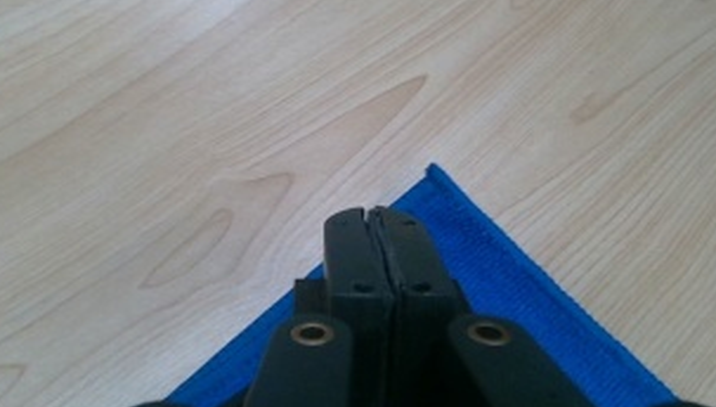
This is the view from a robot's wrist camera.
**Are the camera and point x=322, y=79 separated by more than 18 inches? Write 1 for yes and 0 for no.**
0

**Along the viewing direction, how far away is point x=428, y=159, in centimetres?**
19.2 centimetres

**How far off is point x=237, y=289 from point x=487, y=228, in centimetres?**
8.4 centimetres

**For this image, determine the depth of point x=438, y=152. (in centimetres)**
19.5 centimetres

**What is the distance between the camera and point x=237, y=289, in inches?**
6.1 inches

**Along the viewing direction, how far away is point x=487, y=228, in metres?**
0.174 metres

